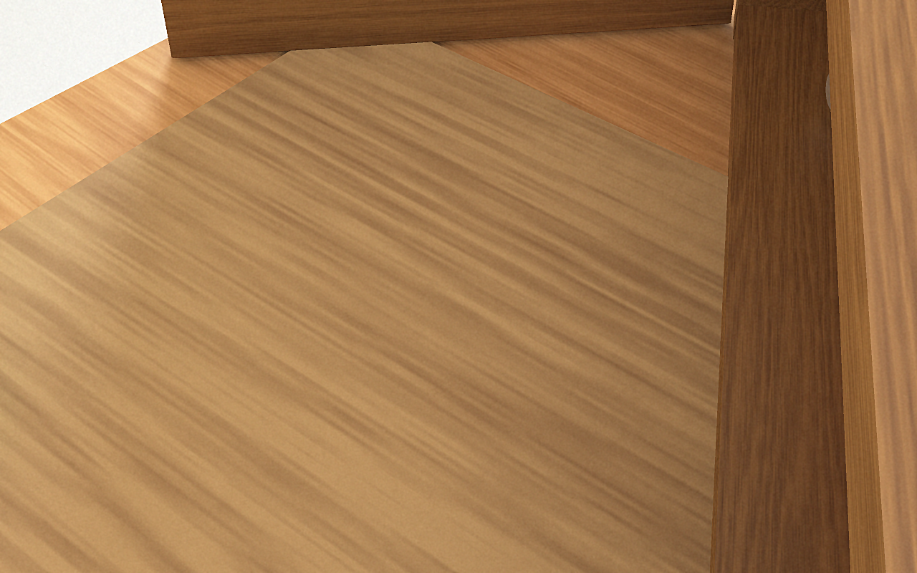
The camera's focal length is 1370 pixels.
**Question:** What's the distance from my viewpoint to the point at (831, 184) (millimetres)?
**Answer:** roughly 494 millimeters

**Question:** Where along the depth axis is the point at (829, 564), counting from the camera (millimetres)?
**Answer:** roughly 374 millimeters

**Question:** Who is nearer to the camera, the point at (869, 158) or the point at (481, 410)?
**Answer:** the point at (869, 158)

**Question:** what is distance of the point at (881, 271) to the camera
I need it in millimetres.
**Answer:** roughly 173 millimeters

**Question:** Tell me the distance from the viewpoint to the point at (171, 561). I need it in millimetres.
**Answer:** roughly 396 millimeters

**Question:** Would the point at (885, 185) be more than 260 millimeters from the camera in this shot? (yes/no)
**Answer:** no

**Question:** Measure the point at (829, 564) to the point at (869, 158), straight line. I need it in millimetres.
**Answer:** roughly 212 millimeters

